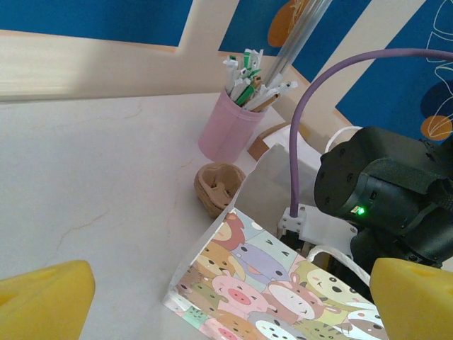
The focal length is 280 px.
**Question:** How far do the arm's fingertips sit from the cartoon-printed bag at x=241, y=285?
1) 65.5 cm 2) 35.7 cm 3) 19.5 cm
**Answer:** 3

